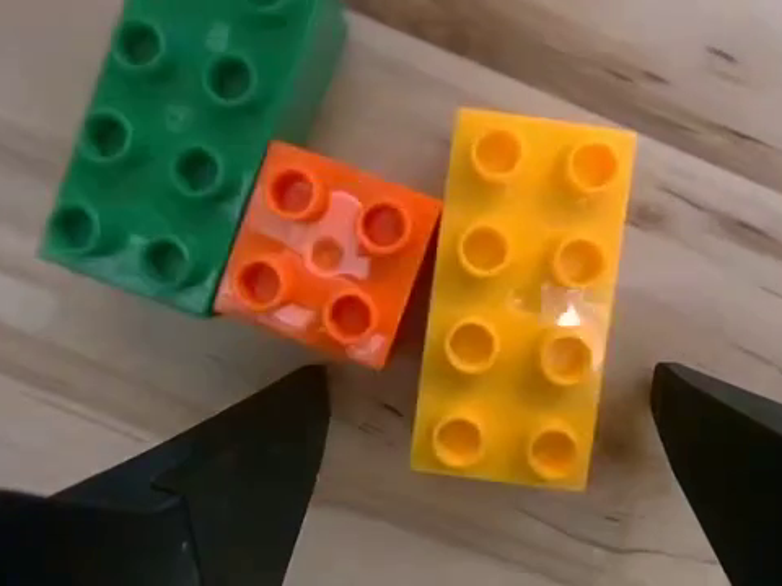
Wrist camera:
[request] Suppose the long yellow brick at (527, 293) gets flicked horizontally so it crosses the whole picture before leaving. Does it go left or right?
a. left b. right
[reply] a
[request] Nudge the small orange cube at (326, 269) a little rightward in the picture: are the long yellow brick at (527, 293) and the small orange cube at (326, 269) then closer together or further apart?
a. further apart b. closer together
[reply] b
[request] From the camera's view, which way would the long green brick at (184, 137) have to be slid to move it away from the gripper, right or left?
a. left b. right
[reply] a
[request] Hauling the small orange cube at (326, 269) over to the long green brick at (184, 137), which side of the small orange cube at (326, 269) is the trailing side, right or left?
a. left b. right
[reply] b
